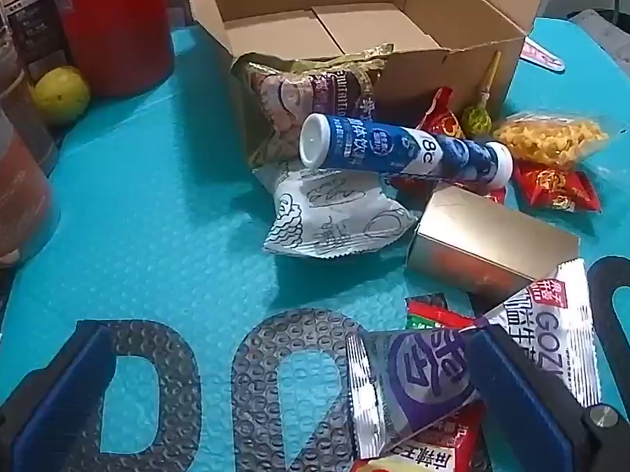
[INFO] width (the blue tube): 2.5 cm
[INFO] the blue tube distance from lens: 21.1 cm
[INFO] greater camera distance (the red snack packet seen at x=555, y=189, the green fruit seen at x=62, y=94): the green fruit
